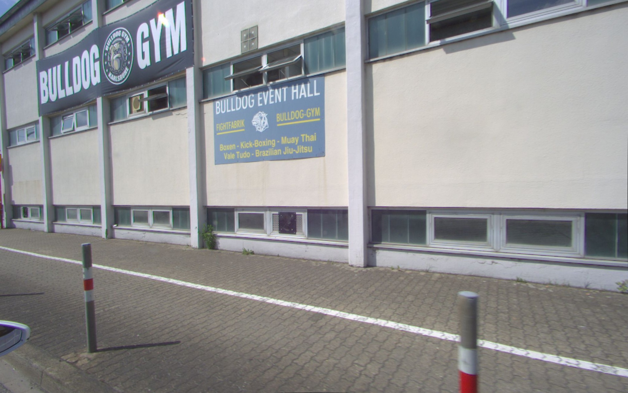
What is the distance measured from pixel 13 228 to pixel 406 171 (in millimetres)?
17212

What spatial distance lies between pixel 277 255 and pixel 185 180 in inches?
131

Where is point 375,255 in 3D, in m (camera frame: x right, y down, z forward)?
(1.06, 0.89, 5.60)

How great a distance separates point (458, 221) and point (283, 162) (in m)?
3.48

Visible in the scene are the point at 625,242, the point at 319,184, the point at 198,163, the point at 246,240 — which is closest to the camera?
the point at 625,242

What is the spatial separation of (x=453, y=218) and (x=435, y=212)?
0.30 m

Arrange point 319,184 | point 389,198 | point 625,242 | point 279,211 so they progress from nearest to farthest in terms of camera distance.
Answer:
point 625,242 < point 389,198 < point 319,184 < point 279,211

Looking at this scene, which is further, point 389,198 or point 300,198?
point 300,198

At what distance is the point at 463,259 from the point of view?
489 cm

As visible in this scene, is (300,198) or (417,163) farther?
(300,198)

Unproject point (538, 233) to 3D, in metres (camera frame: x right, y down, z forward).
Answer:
(3.09, 0.40, 4.42)

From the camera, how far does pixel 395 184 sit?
5.40 meters

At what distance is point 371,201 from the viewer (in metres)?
5.64

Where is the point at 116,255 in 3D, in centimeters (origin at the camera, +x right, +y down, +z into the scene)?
(-450, 116, 728)

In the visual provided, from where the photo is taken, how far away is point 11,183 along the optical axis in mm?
14571

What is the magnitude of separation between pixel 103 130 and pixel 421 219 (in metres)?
9.88

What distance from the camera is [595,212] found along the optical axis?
4.13m

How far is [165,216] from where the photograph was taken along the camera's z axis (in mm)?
8835

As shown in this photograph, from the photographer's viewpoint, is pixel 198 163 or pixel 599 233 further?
pixel 198 163

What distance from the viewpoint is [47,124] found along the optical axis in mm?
12233

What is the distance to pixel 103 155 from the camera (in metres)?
9.99

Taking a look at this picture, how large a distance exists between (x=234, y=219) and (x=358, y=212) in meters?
3.20

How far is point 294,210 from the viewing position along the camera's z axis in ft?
21.5
